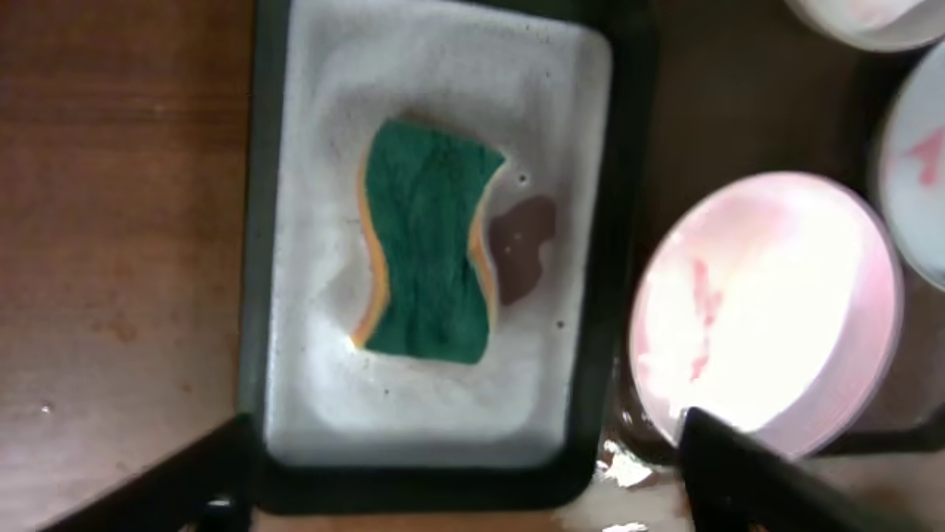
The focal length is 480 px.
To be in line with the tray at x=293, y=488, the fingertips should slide 9.8 cm left.
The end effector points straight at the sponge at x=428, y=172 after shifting 2.2 cm left and 1.1 cm up.
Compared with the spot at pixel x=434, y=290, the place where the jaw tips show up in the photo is lower.
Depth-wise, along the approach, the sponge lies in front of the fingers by 15.7 cm.
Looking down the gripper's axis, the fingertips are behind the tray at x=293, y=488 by 10.9 cm.
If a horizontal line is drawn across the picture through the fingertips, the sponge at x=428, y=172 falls above it.
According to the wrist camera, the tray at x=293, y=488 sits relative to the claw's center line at 15.0 cm down.
